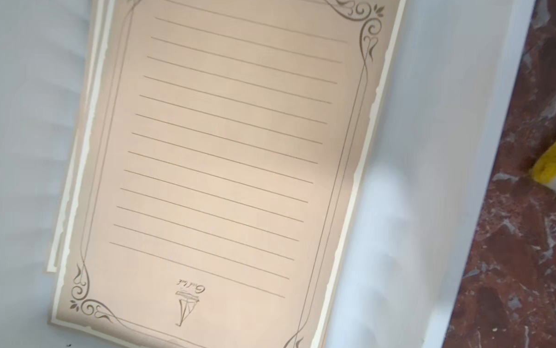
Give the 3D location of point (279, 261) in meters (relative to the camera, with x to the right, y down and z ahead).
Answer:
(0.001, 0.054, 0.201)

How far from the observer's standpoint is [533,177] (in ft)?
0.596

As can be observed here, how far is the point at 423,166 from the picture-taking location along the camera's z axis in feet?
0.565

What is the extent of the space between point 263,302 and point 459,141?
0.146 metres

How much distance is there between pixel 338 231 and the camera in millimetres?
196

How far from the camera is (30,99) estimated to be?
193mm

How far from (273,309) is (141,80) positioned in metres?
0.168

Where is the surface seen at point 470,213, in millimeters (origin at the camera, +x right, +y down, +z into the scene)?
(79, 15, 124)

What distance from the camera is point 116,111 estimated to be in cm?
22.0

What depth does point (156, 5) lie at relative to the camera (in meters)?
0.217

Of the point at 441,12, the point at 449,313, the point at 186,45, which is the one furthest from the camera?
the point at 186,45

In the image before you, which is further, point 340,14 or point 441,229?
point 340,14

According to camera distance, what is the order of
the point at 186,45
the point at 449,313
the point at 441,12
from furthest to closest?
the point at 186,45 > the point at 441,12 > the point at 449,313

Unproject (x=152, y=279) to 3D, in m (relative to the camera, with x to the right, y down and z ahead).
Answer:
(-0.086, 0.068, 0.214)

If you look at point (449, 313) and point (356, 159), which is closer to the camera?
point (449, 313)

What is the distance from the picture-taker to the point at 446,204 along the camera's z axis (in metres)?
0.133

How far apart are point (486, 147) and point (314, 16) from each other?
0.128 metres

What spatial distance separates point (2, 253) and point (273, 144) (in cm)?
17.7

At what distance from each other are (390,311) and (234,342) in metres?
0.104

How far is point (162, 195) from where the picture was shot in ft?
0.703

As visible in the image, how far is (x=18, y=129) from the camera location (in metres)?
0.189

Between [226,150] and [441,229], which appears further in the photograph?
[226,150]

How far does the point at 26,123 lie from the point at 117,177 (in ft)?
0.183
